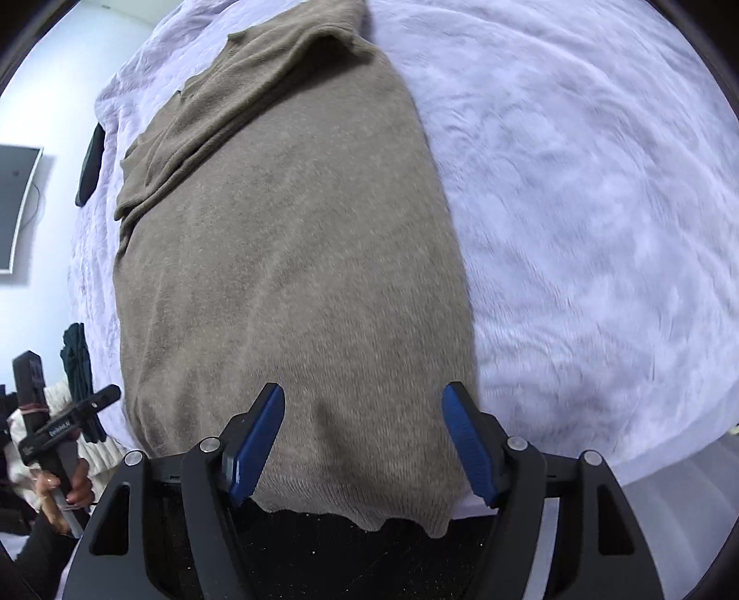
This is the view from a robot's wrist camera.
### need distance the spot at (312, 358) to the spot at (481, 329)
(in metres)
0.087 m.

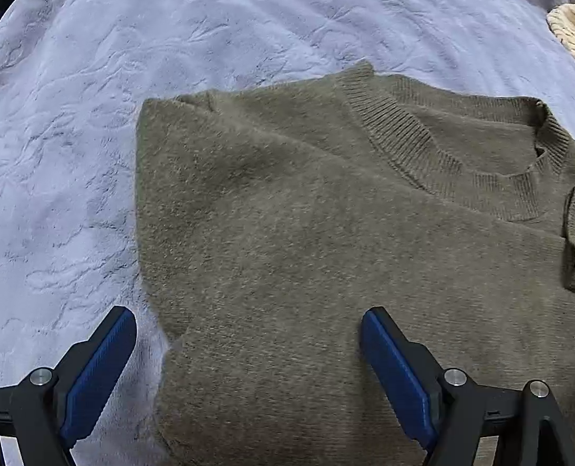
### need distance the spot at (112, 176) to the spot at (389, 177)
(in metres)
0.138 m.

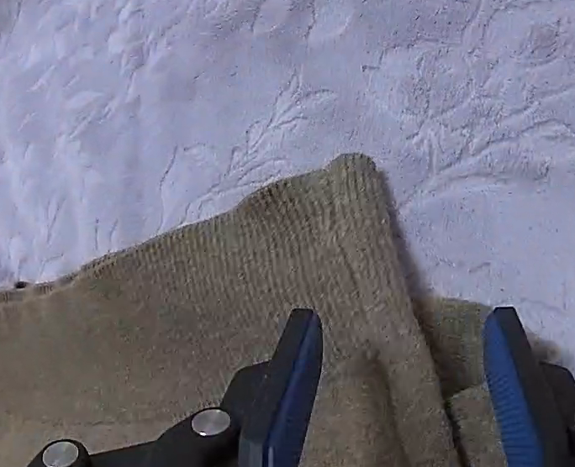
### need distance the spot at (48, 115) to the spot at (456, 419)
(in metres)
0.338 m.

